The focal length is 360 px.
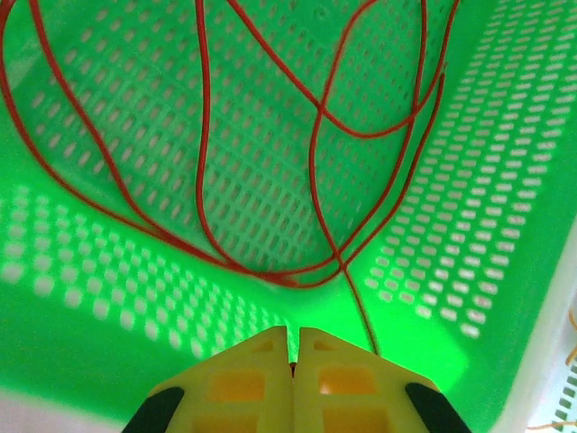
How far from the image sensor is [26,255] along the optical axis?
0.10m

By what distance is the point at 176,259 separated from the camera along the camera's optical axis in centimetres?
16.5

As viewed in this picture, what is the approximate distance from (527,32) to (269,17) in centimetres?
16.7

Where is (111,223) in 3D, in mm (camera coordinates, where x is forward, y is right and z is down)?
(154, -77, 3)

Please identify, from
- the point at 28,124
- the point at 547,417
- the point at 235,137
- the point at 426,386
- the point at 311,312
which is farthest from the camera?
the point at 547,417

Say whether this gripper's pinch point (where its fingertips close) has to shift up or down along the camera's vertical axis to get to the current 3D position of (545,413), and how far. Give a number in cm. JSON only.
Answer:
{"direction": "down", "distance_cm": 14.0}

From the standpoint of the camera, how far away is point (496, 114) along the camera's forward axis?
209 mm

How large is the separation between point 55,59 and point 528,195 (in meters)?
0.22

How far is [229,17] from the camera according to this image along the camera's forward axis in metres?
0.18

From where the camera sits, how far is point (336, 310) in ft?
0.68

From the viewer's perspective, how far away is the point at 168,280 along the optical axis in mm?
140

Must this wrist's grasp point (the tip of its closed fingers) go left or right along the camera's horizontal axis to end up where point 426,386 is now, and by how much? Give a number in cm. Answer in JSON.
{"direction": "right", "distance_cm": 2.4}

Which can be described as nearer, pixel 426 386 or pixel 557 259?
pixel 426 386

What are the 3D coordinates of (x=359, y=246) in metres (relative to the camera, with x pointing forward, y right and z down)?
(0.216, 0.043, 0.019)

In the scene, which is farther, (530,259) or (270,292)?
(270,292)

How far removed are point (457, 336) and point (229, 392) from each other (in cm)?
12.5

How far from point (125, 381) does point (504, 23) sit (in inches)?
11.74

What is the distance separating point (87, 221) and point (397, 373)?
0.425ft

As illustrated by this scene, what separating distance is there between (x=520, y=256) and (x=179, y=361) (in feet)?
0.49

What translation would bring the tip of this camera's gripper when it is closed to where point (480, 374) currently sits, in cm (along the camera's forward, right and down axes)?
(5.2, 7.8, 3.1)

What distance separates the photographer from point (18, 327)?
76 mm

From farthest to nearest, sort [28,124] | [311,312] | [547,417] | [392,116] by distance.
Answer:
[547,417]
[392,116]
[311,312]
[28,124]

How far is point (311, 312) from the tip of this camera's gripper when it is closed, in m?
0.11

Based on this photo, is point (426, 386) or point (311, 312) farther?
point (311, 312)

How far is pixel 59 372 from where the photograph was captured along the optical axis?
75mm

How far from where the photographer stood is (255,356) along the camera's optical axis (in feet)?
0.25

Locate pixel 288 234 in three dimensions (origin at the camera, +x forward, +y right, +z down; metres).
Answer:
(0.200, -0.001, 0.010)
